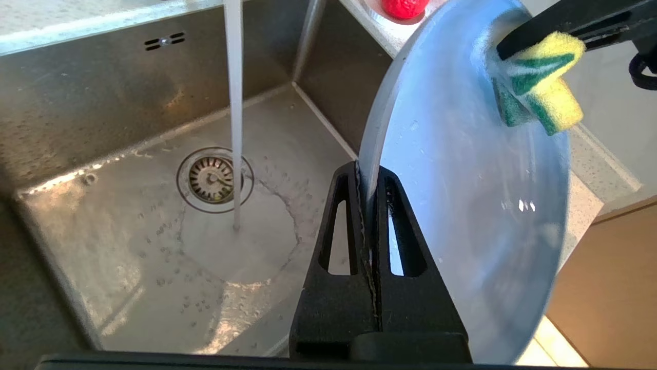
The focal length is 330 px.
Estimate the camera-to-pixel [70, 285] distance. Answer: The camera is 16.5in from pixel [70, 285].
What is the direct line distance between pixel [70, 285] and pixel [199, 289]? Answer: My estimate is 6.2in.
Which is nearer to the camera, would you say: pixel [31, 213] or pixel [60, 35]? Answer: Pixel [60, 35] sits closer.
